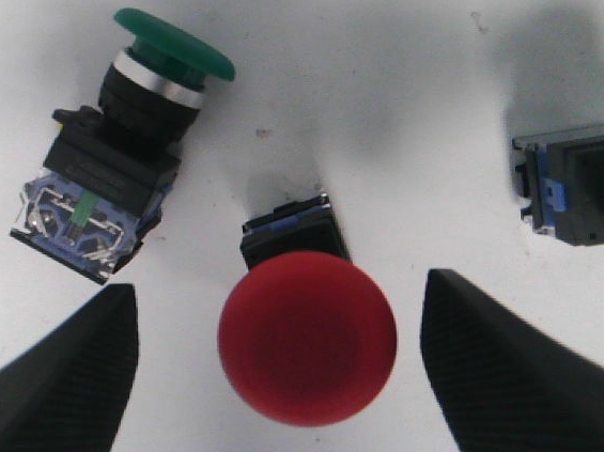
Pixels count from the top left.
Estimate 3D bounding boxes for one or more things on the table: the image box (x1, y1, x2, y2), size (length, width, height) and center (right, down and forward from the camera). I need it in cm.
- green push button: [113, 7, 235, 91]; [3.5, 1.4, 3.7]; [-3.8, -5.3, 15.9] cm

